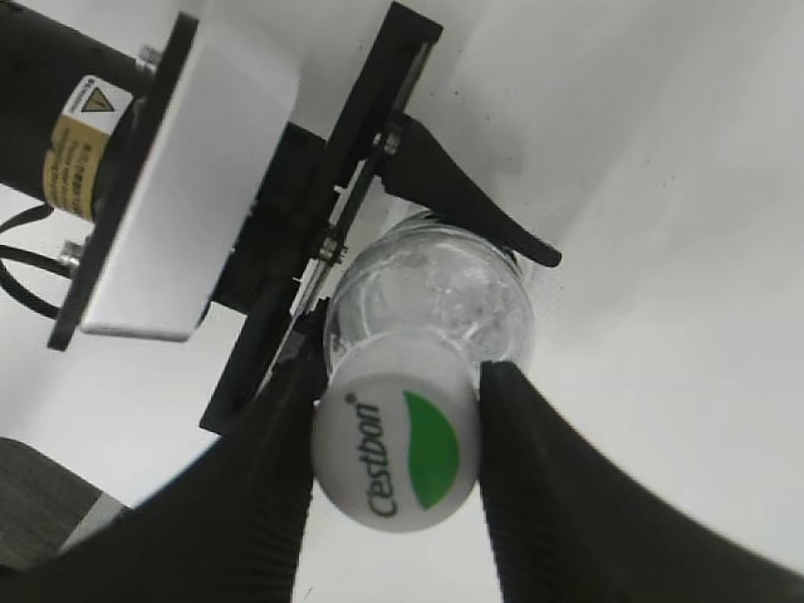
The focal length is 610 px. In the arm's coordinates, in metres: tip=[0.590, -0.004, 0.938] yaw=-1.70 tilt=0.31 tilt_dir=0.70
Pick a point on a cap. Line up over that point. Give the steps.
Cap: pixel (395, 441)
Where the gripper would land: (399, 407)
Gap right in the image ≈ 0.004 m
Gap up in the image ≈ 0.002 m
Image right, in the arm's axes = (cos(yaw), sin(yaw)) = (cos(-1.70), sin(-1.70)) = (-0.129, -0.992)
Image up, in the arm's axes = (-sin(yaw), cos(yaw)) = (0.992, -0.129)
Move = gap right × image right + gap up × image up = 0.004 × (-0.129, -0.992) + 0.002 × (0.992, -0.129) = (0.001, -0.004) m
New position = tip + move = (0.590, -0.004) + (0.001, -0.004) = (0.591, -0.008) m
Distance to move = √(0.001² + (-0.004)²) = 0.004 m
Lined up before moving (within 0.02 m)? 0.004 < 0.02, so yes
